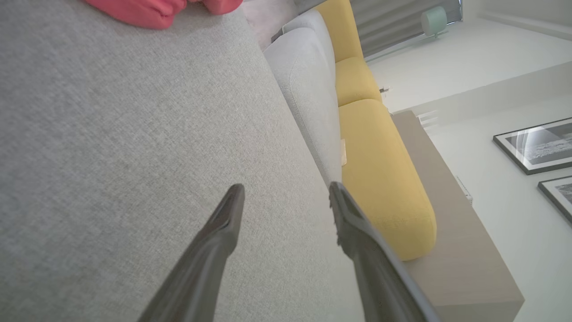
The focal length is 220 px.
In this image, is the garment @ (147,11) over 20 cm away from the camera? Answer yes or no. No.
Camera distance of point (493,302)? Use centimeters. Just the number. 73.8
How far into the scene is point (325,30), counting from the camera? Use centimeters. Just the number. 223.1
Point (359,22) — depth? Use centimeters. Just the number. 315.8
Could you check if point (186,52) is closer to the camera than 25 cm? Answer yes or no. Yes.
